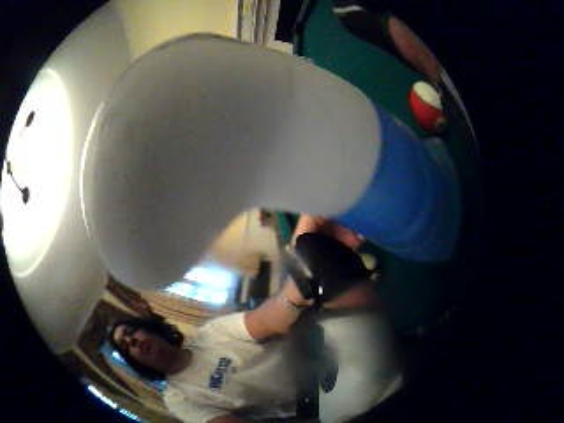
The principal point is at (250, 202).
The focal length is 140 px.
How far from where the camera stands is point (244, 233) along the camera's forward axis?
8.750 feet
